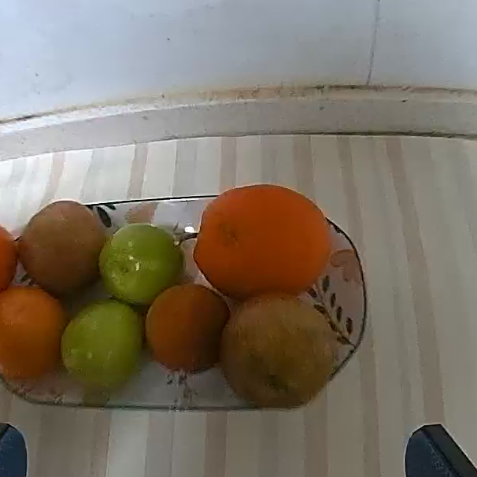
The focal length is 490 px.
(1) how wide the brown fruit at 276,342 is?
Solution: The real width of the brown fruit at 276,342 is roughly 6.1 centimeters.
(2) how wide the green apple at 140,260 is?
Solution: The real width of the green apple at 140,260 is roughly 5.3 centimeters.
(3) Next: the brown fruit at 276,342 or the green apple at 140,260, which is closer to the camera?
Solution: Out of the brown fruit at 276,342 and the green apple at 140,260, closest to the camera is the brown fruit.
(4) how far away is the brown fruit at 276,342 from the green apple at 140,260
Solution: The straight-line distance between the green apple at 140,260 and the brown fruit at 276,342 is 10.3 centimeters.
